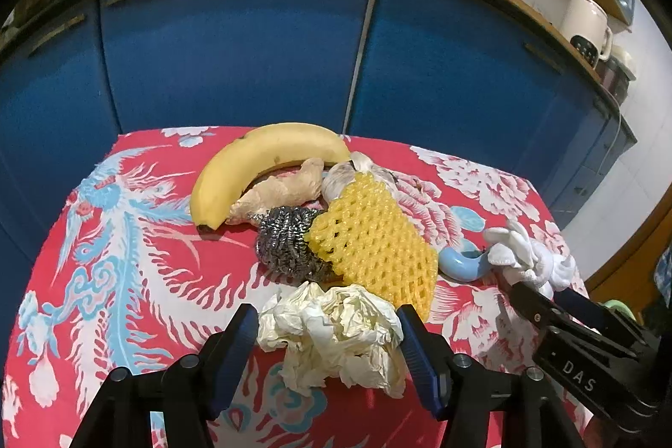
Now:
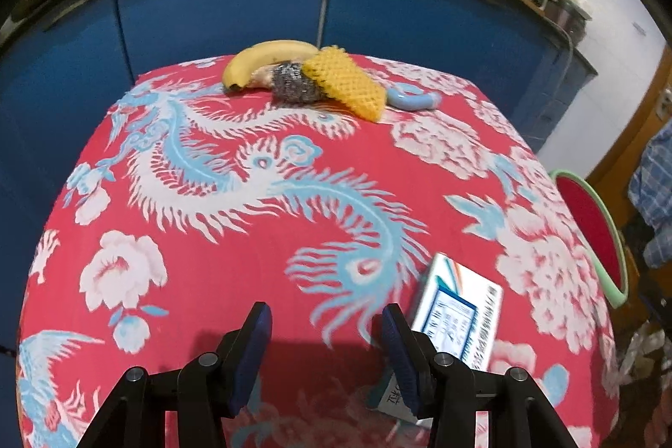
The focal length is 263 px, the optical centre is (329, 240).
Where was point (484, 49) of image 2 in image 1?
[536, 124]
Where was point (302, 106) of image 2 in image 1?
[306, 284]
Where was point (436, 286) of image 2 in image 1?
out of view
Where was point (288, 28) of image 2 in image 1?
[311, 86]
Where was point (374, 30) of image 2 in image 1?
[419, 97]
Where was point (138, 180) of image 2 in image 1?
[81, 378]
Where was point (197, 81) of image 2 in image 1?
[169, 178]
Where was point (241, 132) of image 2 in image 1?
[206, 337]
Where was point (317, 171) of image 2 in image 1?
[316, 443]
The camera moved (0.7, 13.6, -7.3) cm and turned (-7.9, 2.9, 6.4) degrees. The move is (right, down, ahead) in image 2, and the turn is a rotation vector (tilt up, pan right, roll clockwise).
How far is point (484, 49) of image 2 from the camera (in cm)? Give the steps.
Same point in image 1: (536, 124)
Lens distortion: too large to triangulate
Depth ≈ 47.4 cm
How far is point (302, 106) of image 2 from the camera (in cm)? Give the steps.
Same point in image 1: (306, 284)
Lens distortion: too large to triangulate
Depth ≈ 23.2 cm
